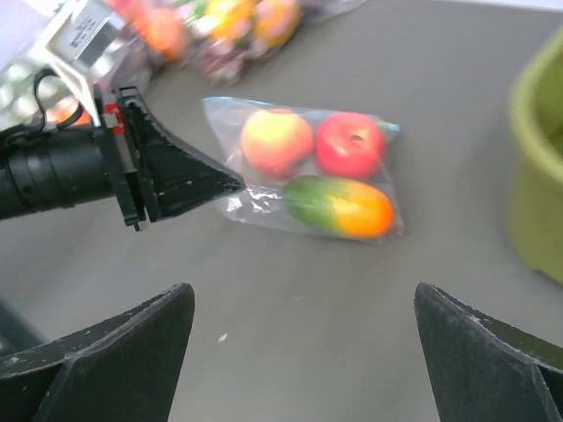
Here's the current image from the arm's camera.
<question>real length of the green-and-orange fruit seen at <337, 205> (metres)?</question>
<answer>0.110</answer>
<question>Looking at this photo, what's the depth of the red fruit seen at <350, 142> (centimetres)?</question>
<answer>39.3</answer>
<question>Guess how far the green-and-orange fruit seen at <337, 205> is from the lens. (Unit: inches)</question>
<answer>14.5</answer>
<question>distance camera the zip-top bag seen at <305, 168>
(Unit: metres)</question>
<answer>0.406</answer>
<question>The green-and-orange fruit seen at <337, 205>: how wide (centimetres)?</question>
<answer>5.8</answer>
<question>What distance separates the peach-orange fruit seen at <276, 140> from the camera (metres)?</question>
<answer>0.392</answer>
